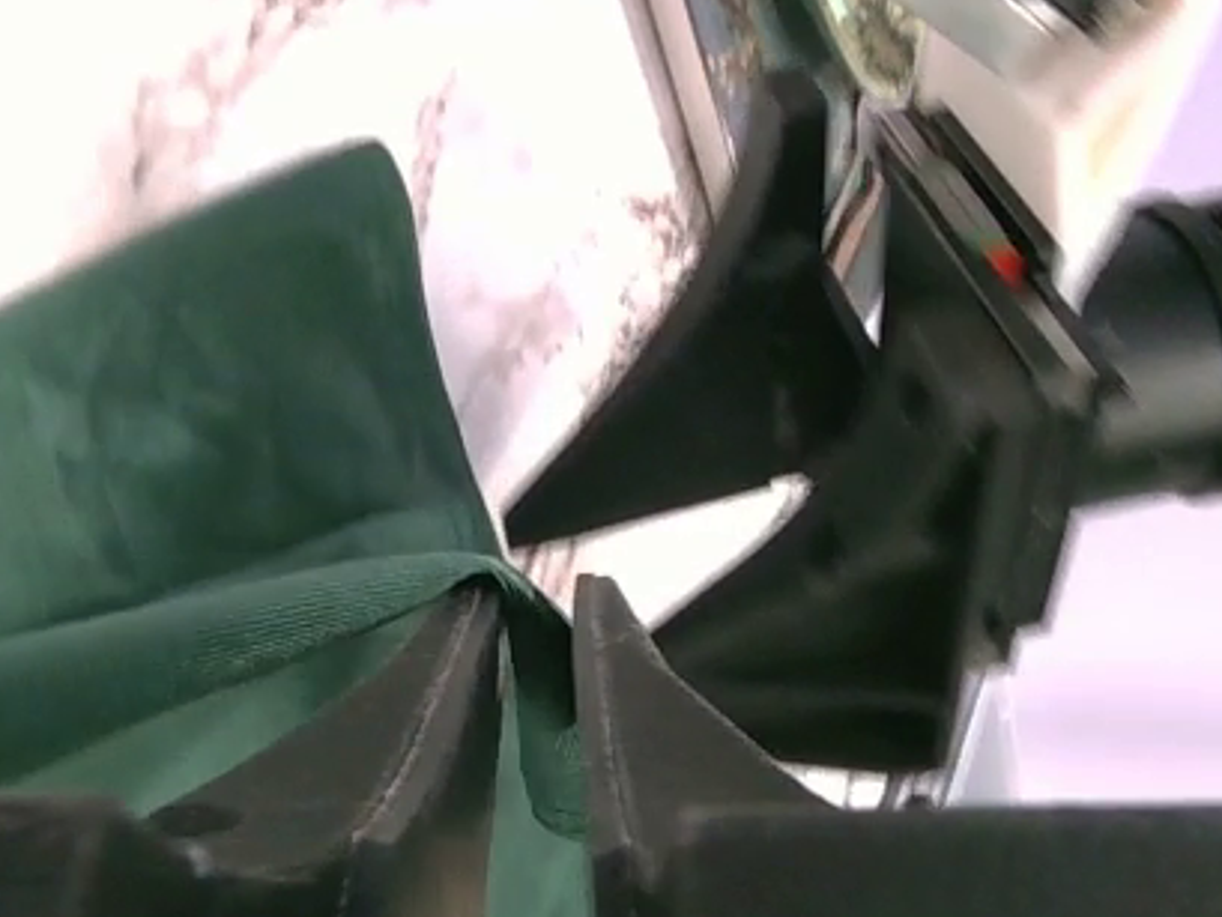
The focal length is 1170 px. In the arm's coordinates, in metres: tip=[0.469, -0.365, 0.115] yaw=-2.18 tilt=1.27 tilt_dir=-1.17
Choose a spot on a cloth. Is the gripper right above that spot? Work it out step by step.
Cloth: at (112, 533)
Spot straight below the gripper: (89, 583)
Error right in the image ≈ 0.004 m
Error up in the image ≈ 0.009 m
Image right, in the arm's axes = (cos(yaw), sin(yaw)) = (cos(-2.18), sin(-2.18)) = (-0.572, -0.820)
Image up, in the arm's axes = (-sin(yaw), cos(yaw)) = (0.820, -0.572)
Move = error right × image right + error up × image up = 0.004 × (-0.572, -0.820) + 0.009 × (0.820, -0.572) = (0.005, -0.008) m
Target = tip + move = (0.469, -0.365) + (0.005, -0.008) = (0.474, -0.373) m
Distance to move = √(0.005² + (-0.008)²) = 0.009 m
Lined up (within 0.02 m)? 0.009 < 0.02, so yes
